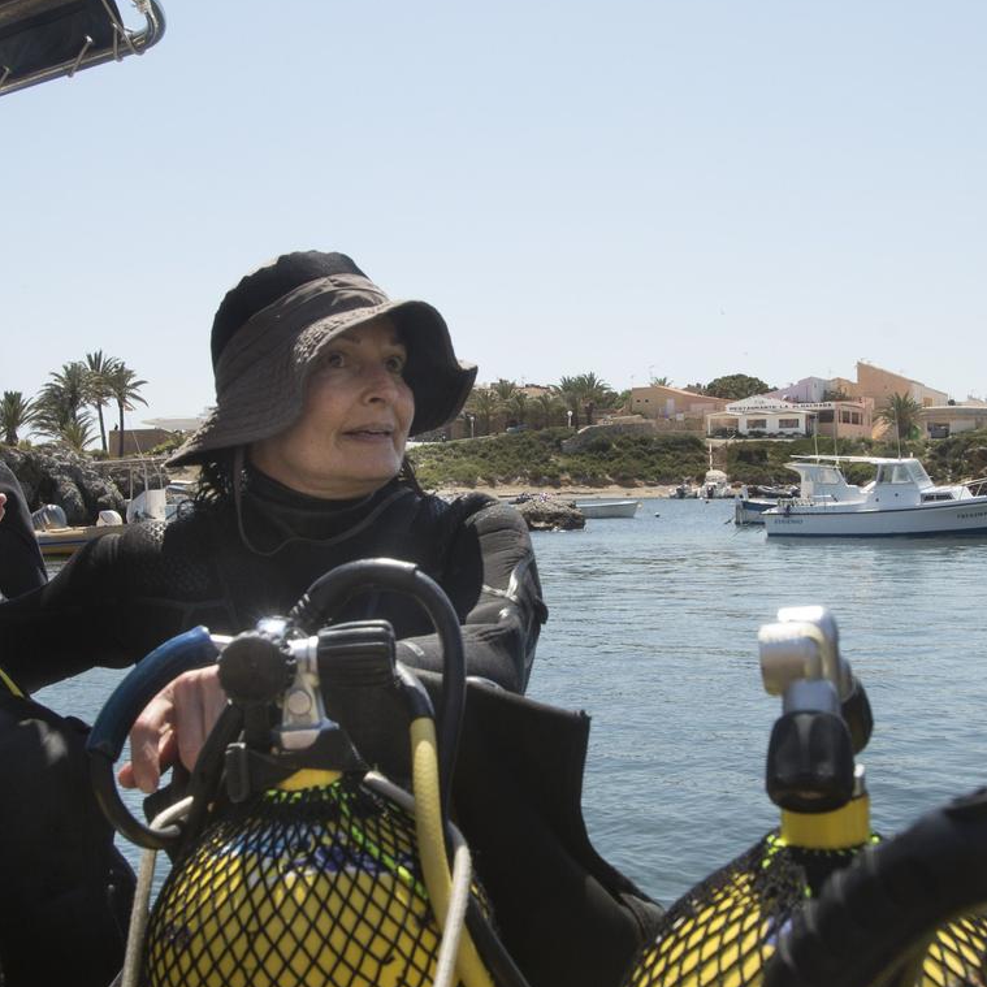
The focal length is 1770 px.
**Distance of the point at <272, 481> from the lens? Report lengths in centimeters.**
About 231.7 cm.

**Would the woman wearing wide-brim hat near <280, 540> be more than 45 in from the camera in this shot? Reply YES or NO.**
YES.

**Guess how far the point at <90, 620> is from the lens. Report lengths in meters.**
About 2.470 m.

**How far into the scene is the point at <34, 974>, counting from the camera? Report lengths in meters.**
About 2.163 m.

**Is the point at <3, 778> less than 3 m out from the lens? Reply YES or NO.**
YES.

